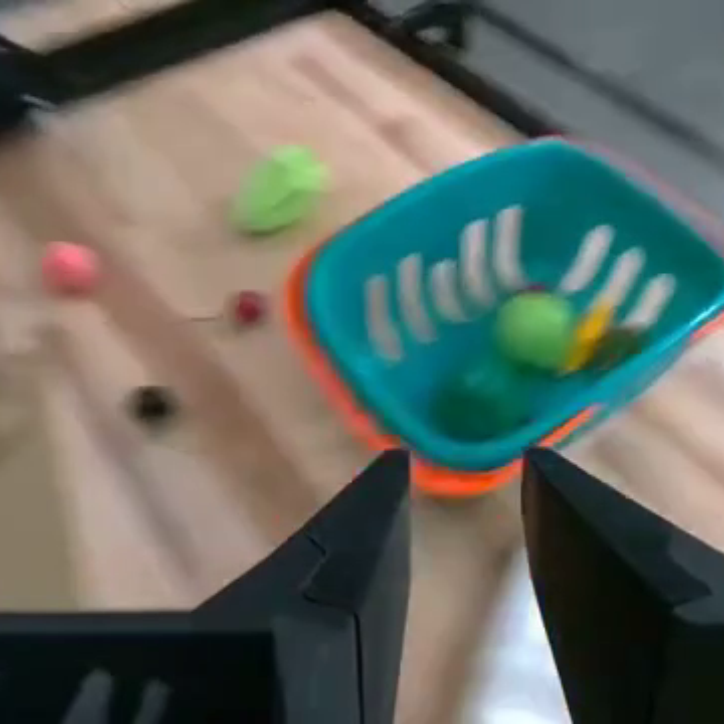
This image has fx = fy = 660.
**Question:** Which direction, left or right as seen by the camera, moves the small dark ball at (151,403) horizontally farther from the green ball at (535,314)?
A: right
B: left
**Answer:** B

**Question:** Which way, right or left, should you tell someone standing in front of the camera and facing it to turn so the small dark ball at (151,403) is straight ahead?
A: left
B: right
**Answer:** B

**Question:** If this image were projected onto a see-through screen, is the green ball at (535,314) on the right or left for viewers behind the screen?
A: right
B: left
**Answer:** B

